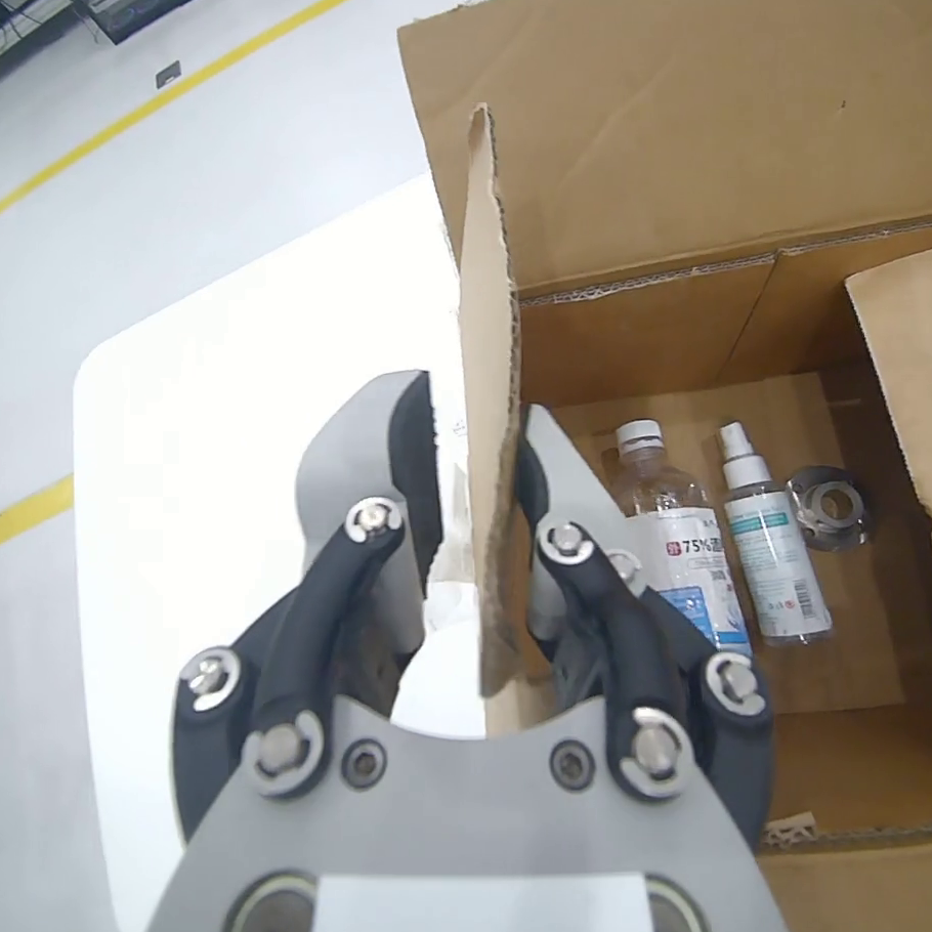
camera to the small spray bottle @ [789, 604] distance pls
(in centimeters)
28.9
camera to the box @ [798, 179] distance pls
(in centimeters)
19.8
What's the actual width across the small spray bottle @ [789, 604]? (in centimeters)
3.9
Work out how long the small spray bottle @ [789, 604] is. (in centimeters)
14.3
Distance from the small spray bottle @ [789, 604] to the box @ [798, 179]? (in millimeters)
238
